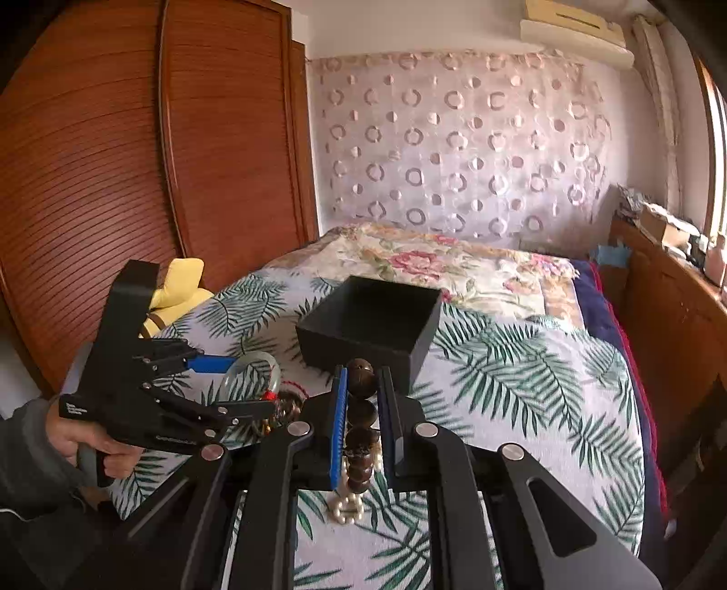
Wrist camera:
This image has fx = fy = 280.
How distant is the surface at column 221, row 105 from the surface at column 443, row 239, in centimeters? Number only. 124.5
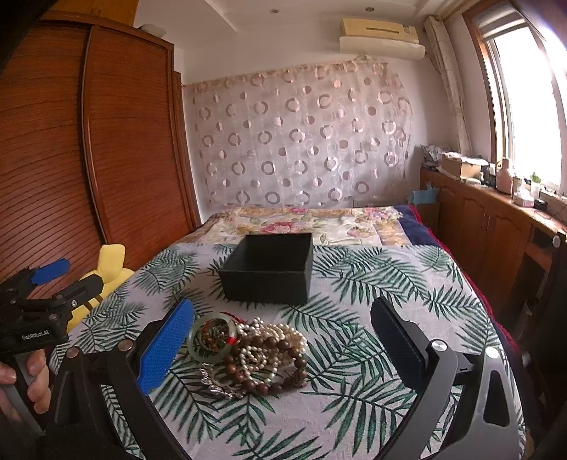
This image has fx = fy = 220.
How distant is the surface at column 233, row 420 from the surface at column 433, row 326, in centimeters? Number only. 26.0
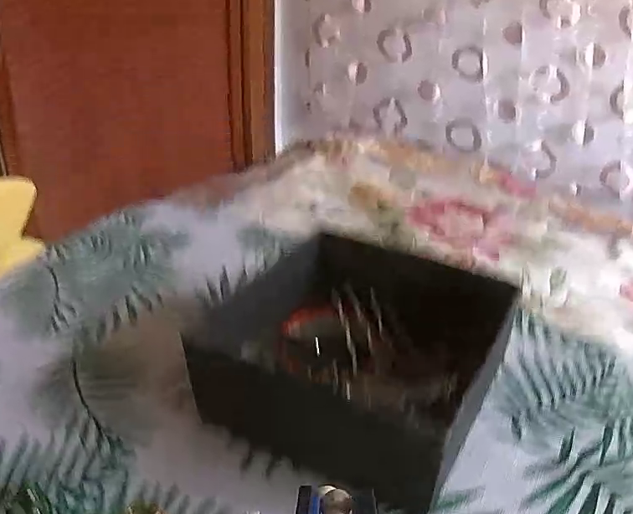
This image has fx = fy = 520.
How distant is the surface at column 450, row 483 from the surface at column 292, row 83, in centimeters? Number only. 234.4
